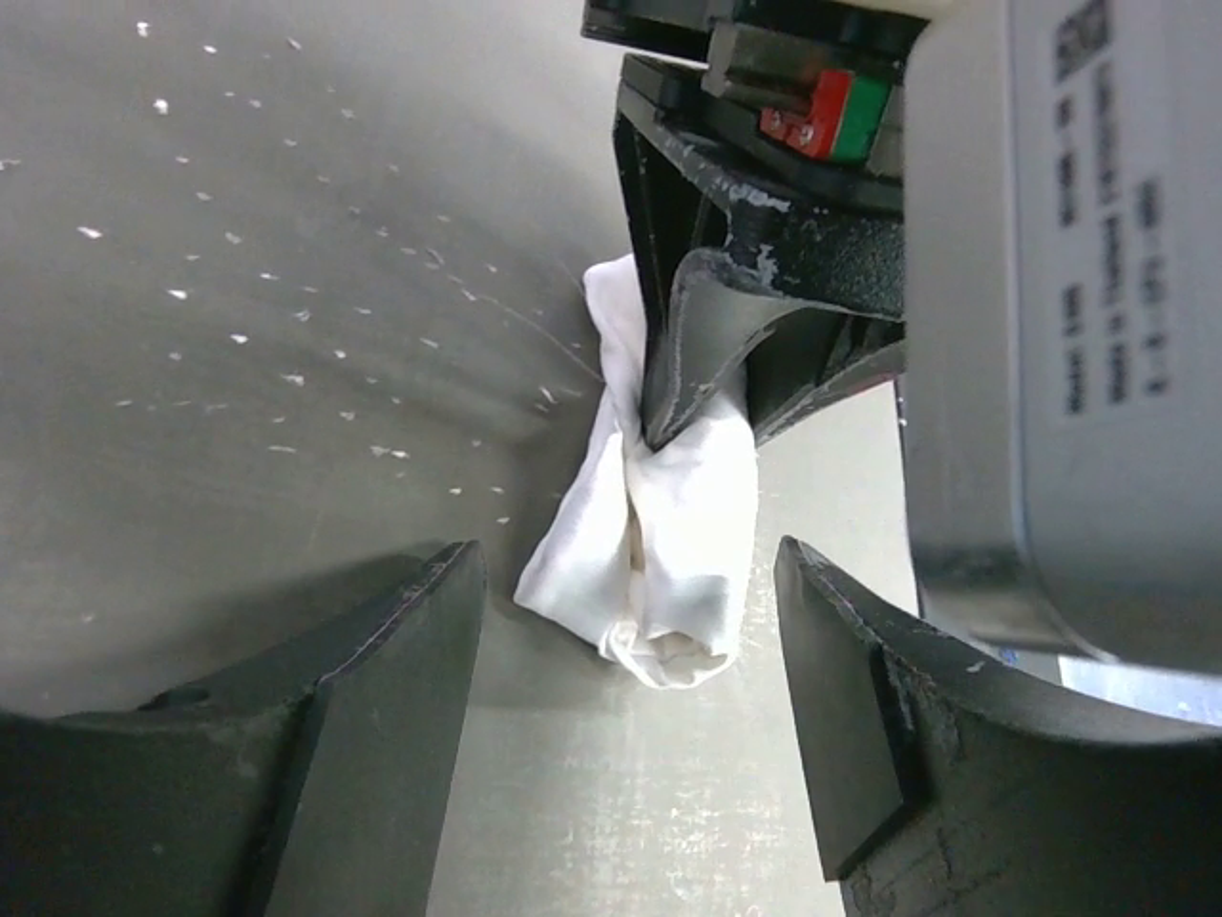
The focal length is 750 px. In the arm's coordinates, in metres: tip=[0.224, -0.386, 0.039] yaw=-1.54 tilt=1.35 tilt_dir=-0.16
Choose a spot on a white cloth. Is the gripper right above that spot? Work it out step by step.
White cloth: at (642, 562)
Going straight down, the gripper lands at: (579, 571)
Error right in the picture: about 0.013 m
Error up in the picture: about 0.004 m
Picture right, in the arm's axes = (cos(yaw), sin(yaw)) = (cos(-1.54), sin(-1.54)) = (0.031, -1.000)
Picture up, in the arm's axes = (-sin(yaw), cos(yaw)) = (1.000, 0.031)
Move = error right * picture right + error up * picture up = 0.013 * (0.031, -1.000) + 0.004 * (1.000, 0.031) = (0.004, -0.013) m
Goal = tip + move = (0.224, -0.386) + (0.004, -0.013) = (0.228, -0.399) m
Length of the move = sqrt(0.004^2 + (-0.013)^2) = 0.014 m
Lined up (within 0.02 m)? 0.014 < 0.02, so yes
